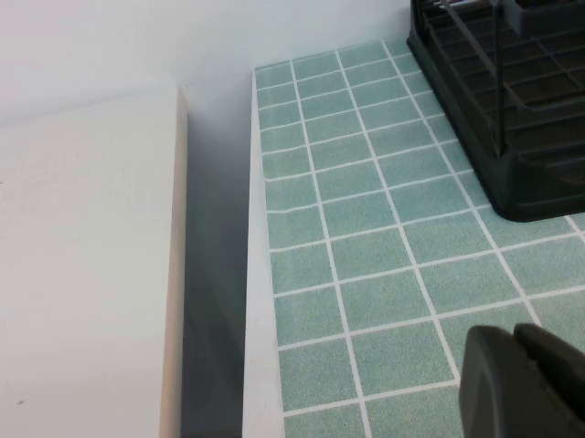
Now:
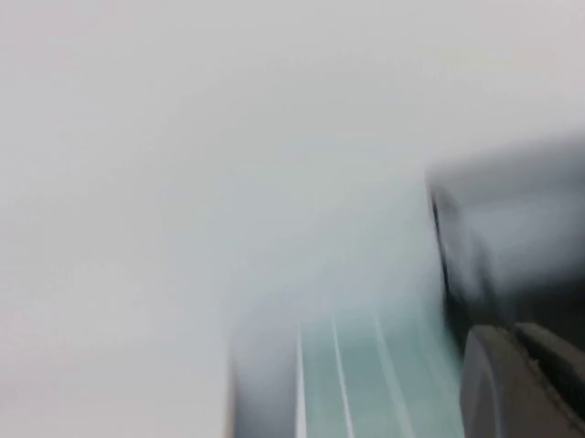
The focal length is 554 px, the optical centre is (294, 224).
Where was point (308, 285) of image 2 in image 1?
[261, 19]
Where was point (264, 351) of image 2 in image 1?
[219, 99]
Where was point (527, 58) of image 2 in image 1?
out of view
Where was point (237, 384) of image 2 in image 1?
[193, 135]
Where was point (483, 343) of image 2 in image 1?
on the gripper
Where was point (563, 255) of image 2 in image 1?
out of view
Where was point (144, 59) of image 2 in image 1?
out of view
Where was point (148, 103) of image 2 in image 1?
out of view
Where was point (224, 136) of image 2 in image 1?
out of view
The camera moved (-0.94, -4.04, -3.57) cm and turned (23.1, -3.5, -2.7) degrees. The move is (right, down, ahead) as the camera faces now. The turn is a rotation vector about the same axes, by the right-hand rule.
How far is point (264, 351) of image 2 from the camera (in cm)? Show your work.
Same point in image 1: (219, 99)
Lens distortion: small
Without the rotation = (219, 99) rotated by (-23.1, 3.5, 2.7) degrees = (255, 323)
Disparity in y = 323 - 351 = -28 px
Pixels from centre = 323 - 224 = 99 px
Depth = (focal length * move down - pixels from centre * move ahead) / disparity = (554 * (-4.04) - 99 * (-3.57)) / (-28) = (-2238.16 - (-353.43)) / (-28) = -1884.73 / (-28) = 67.3 cm
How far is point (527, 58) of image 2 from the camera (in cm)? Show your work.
Same point in image 1: out of view, so can't triangulate
Depth ≈ 57.5 cm
